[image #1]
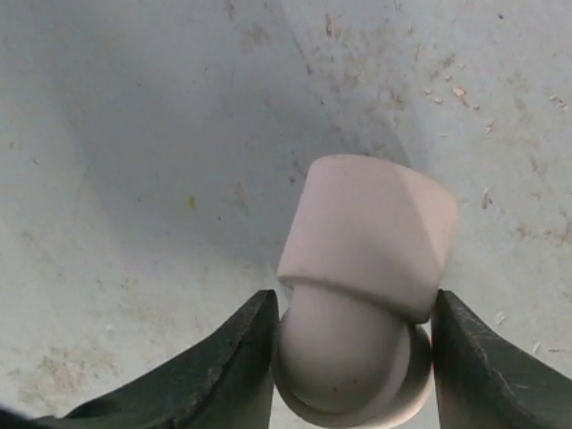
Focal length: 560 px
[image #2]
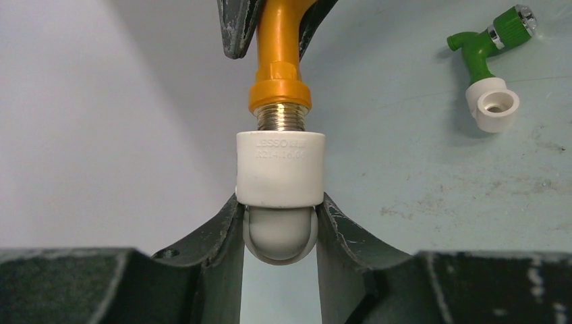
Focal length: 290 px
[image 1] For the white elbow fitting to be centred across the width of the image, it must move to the left.
